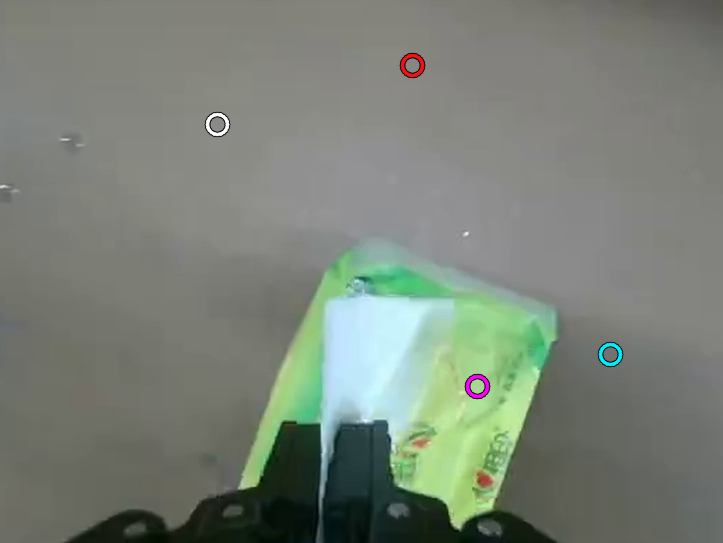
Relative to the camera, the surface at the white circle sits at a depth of 28.5 cm.
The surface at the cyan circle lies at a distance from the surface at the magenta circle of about 9.0 cm.
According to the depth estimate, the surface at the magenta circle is 20.6 cm from the camera.
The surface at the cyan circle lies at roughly 25.7 cm from the camera.
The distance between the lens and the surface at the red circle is 27.1 cm.
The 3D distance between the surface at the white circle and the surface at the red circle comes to 10.5 cm.
